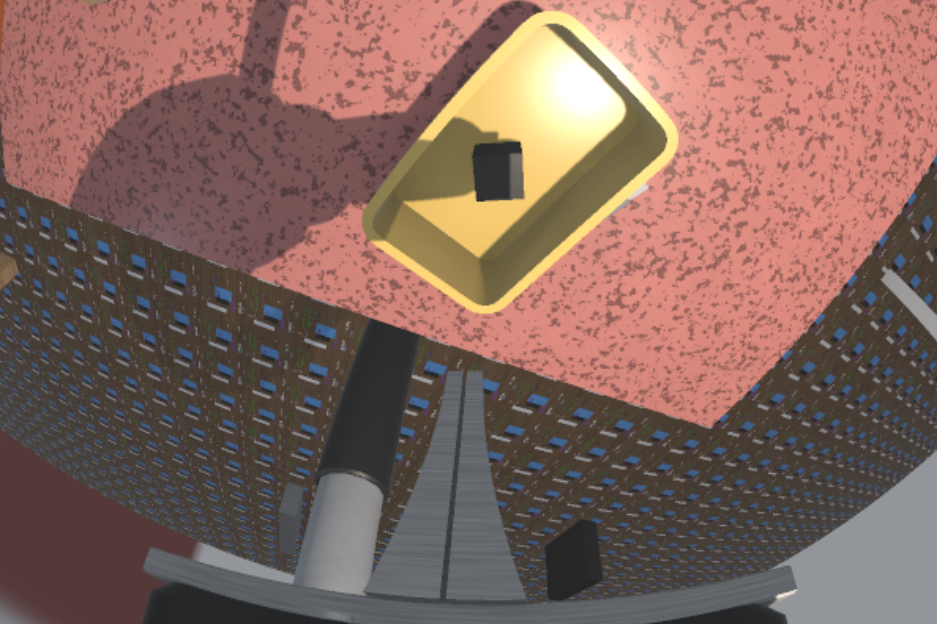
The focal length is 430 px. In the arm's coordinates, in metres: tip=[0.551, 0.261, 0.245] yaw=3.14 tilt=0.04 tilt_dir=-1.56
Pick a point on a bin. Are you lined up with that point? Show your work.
Bin: pixel (562, 159)
Going straight down, the gripper lands at: (484, 186)
Offset right in the image ≈ 0.045 m
Offset up in the image ≈ 0.008 m
Image right, in the arm's axes = (cos(yaw), sin(yaw)) = (cos(3.14), sin(3.14)) = (-1.000, 0.002)
Image up, in the arm's axes = (-sin(yaw), cos(yaw)) = (-0.002, -1.000)
Move = offset right × image right + offset up × image up = 0.045 × (-1.000, 0.002) + 0.008 × (-0.002, -1.000) = (-0.045, -0.008) m
New position = tip + move = (0.551, 0.261) + (-0.045, -0.008) = (0.506, 0.253) m
Length of the move = √((-0.045)² + (-0.008)²) = 0.046 m
Lined up (within 0.02 m)? 0.046 ≥ 0.02, so no
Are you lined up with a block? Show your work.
Block: pixel (497, 170)
Going straight down, the gripper lands at: (484, 186)
Offset right in the image ≈ 0.007 m
Offset up in the image ≈ 0.009 m
Image right, in the arm's axes = (cos(yaw), sin(yaw)) = (cos(3.14), sin(3.14)) = (-1.000, 0.002)
Image up, in the arm's axes = (-sin(yaw), cos(yaw)) = (-0.002, -1.000)
Move = offset right × image right + offset up × image up = 0.007 × (-1.000, 0.002) + 0.009 × (-0.002, -1.000) = (-0.007, -0.009) m
New position = tip + move = (0.551, 0.261) + (-0.007, -0.009) = (0.544, 0.252) m
Length of the move = √((-0.007)² + (-0.009)²) = 0.011 m
Lined up (within 0.02 m)? 0.011 < 0.02, so yes
